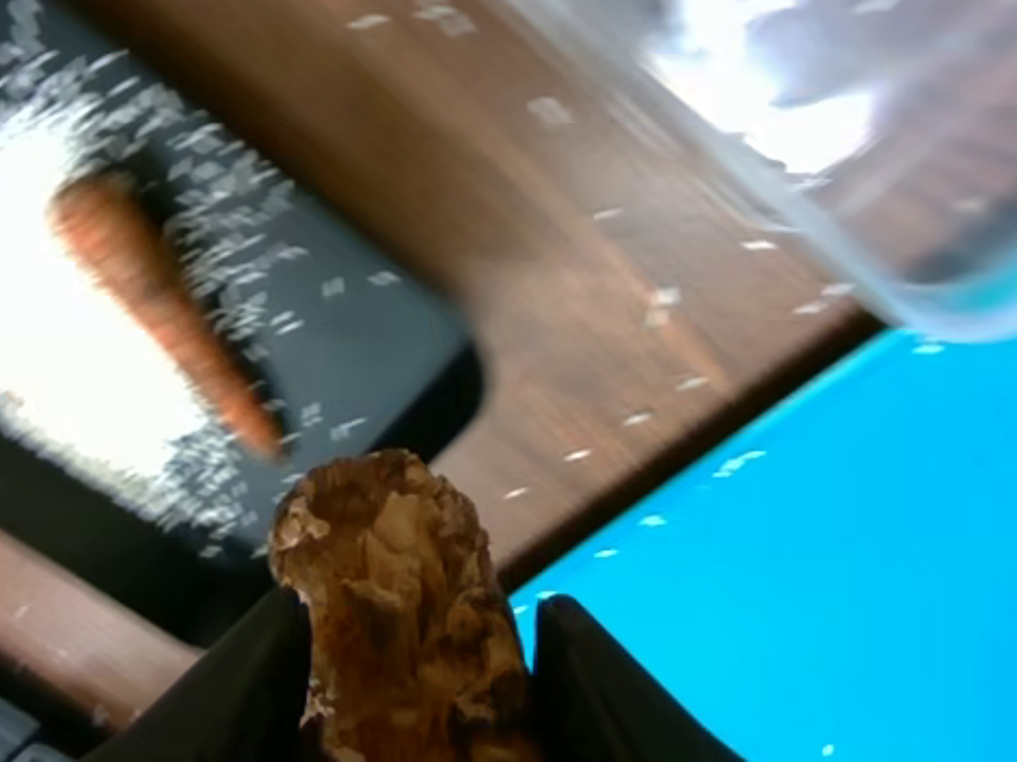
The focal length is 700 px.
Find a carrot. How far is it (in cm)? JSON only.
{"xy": [106, 232], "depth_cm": 22.2}
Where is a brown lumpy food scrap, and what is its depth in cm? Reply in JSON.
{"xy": [452, 646], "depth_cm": 8.1}
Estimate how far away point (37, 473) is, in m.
0.296
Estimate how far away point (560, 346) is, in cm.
25.3
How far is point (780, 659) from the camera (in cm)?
30.3
